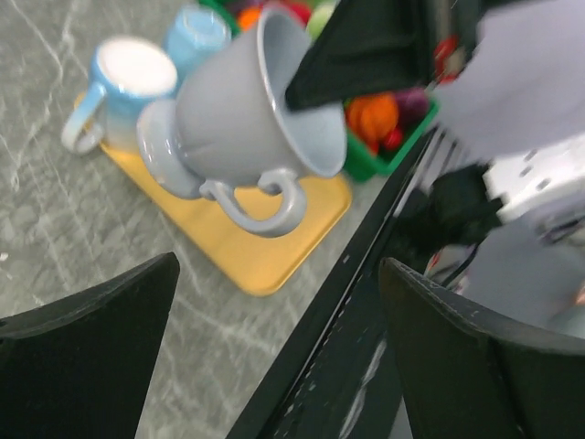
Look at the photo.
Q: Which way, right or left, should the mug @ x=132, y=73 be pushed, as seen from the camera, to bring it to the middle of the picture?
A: right
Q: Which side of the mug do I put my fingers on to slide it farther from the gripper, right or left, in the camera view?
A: right
